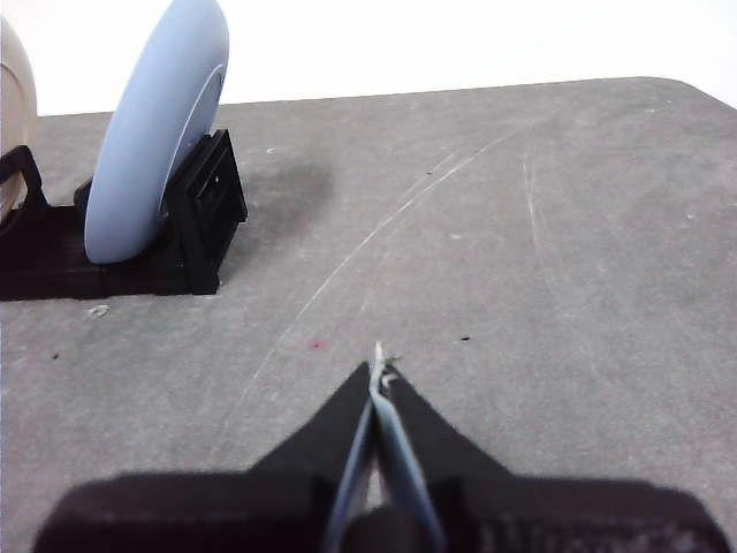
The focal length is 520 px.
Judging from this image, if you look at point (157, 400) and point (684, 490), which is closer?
point (684, 490)

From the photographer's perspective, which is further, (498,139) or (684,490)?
(498,139)

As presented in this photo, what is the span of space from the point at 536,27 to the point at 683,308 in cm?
51.8

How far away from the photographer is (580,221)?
42.2 cm

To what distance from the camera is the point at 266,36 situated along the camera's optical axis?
2.282ft

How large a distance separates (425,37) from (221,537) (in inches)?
29.36

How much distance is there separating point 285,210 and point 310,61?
1.128ft

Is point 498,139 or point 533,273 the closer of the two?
point 533,273

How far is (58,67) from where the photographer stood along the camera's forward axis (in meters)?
0.70

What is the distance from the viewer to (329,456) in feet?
0.27

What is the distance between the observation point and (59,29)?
26.46 inches

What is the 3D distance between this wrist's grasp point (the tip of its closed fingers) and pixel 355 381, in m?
0.02

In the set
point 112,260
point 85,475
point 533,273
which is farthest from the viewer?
point 533,273

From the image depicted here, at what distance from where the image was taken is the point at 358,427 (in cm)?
9.5

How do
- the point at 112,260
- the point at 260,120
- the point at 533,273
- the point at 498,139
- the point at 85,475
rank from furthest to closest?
the point at 260,120 > the point at 498,139 > the point at 533,273 > the point at 112,260 > the point at 85,475

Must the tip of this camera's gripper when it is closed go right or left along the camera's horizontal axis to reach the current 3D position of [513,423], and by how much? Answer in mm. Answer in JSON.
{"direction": "right", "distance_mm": 68}

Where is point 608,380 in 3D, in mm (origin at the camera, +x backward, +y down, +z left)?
(-281, 57, -124)

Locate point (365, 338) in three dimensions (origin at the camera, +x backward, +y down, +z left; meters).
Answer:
(-0.319, 0.039, 0.007)

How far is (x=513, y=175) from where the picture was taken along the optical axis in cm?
50.0

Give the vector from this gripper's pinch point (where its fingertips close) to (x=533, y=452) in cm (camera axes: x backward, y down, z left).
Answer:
(-11.4, 5.8, -7.4)

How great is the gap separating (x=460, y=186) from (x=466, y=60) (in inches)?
12.74

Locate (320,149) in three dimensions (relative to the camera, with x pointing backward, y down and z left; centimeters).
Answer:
(-58.3, -14.1, 6.4)

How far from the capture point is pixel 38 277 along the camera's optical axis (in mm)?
361

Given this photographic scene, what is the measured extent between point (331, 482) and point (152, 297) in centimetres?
33.1

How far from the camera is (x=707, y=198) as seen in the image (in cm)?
44.2

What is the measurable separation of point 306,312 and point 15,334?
188 millimetres

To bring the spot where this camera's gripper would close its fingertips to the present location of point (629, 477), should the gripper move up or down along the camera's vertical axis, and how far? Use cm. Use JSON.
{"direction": "down", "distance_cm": 6.5}
